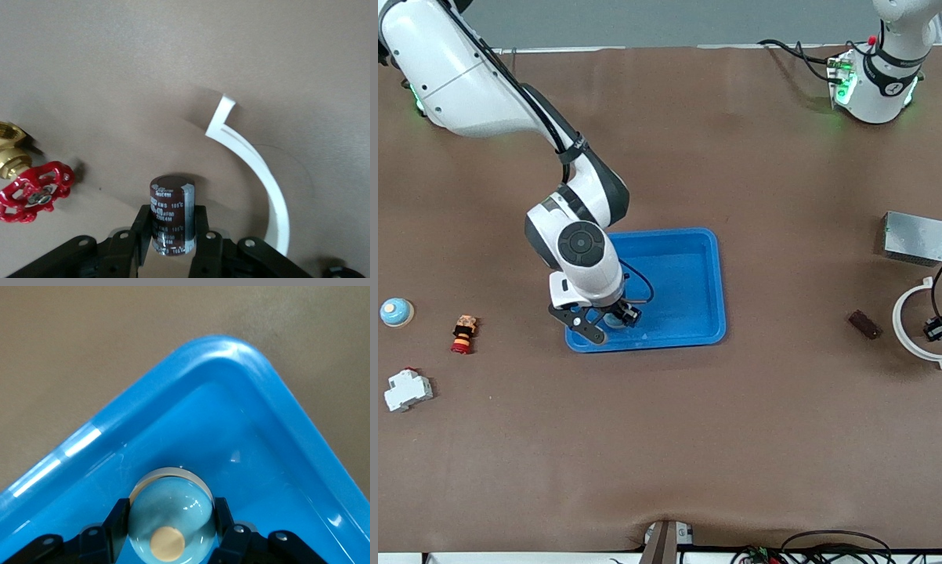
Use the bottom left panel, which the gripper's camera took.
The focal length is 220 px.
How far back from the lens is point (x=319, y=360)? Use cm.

Approximately 15.3 cm

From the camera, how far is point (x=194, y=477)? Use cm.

Approximately 15.3 cm

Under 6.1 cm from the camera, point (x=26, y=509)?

Nope

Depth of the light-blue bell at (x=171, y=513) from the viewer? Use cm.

Approximately 12.8 cm

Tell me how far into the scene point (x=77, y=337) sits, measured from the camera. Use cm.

Approximately 15.5 cm

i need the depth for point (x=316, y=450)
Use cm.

Approximately 12.8 cm

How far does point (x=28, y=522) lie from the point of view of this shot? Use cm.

Approximately 16.9 cm

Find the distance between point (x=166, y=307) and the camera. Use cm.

Approximately 15.2 cm

